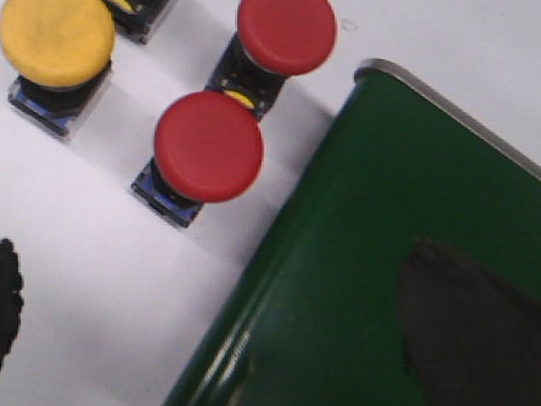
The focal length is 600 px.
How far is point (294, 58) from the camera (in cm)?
21.8
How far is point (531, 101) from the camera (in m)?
0.324
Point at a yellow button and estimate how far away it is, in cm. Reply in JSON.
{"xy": [57, 32], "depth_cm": 20.2}
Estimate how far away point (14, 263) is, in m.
0.109
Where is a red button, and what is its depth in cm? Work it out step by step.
Pixel: (207, 137)
Endpoints: (209, 91), (209, 201)
Size in pixels = 201 - 91 = 110 px
Actual size ~ 3.8 cm
Distance from the camera = focal length * actual size / size in pixels = 600 * 3.8 / 110 = 20.7 cm
